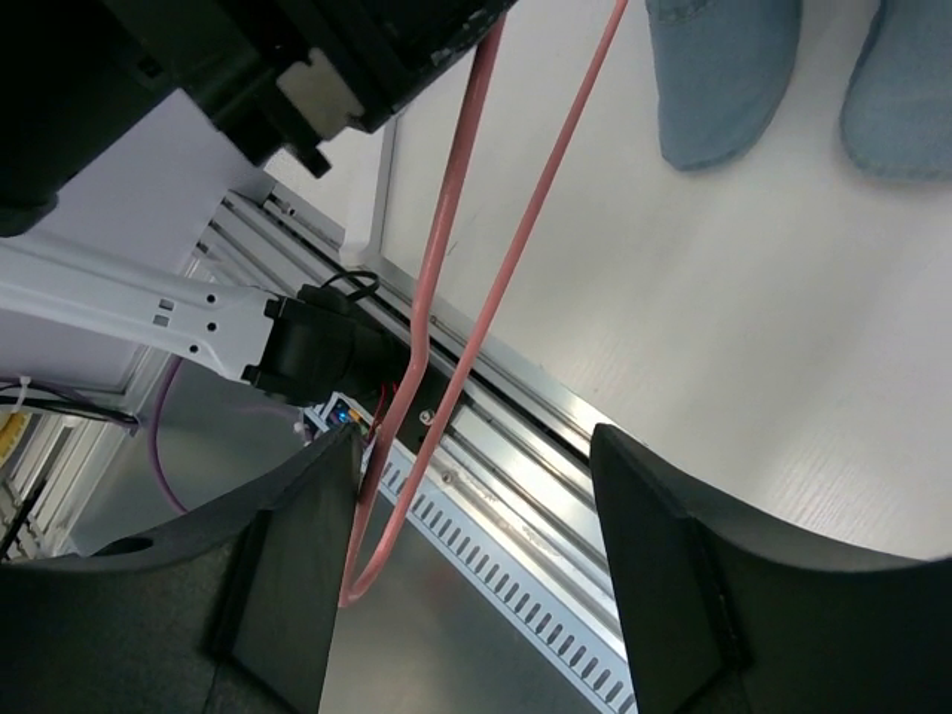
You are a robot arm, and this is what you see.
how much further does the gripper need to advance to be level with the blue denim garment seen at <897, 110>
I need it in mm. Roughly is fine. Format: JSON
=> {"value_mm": 224}
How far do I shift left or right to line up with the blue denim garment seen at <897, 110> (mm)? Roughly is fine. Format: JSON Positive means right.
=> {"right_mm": 229}
